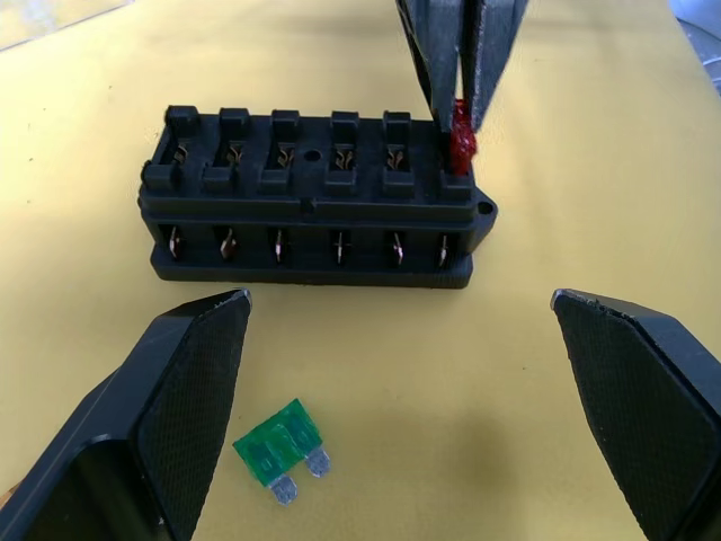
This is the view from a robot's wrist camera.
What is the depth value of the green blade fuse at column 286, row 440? 10.4 cm
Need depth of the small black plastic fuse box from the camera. 11.8 cm
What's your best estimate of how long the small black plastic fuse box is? 10.2 cm
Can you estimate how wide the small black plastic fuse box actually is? 5.1 cm
